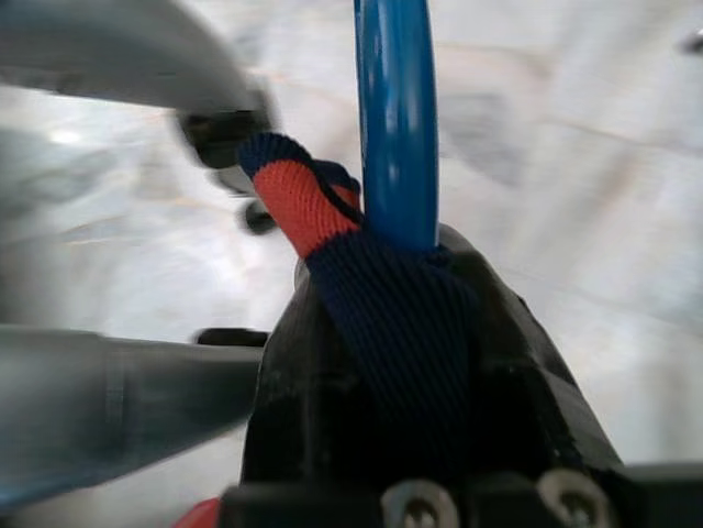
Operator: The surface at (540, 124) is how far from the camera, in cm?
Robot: Roughly 79.0 cm.
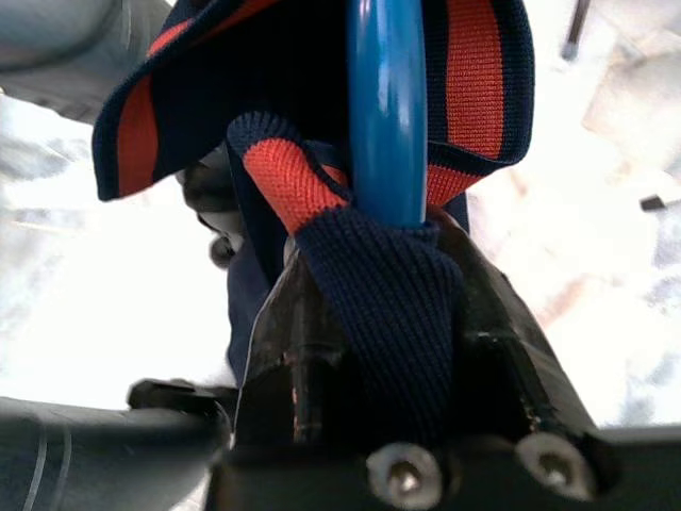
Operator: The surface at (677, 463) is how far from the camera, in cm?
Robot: Roughly 5.6 cm.
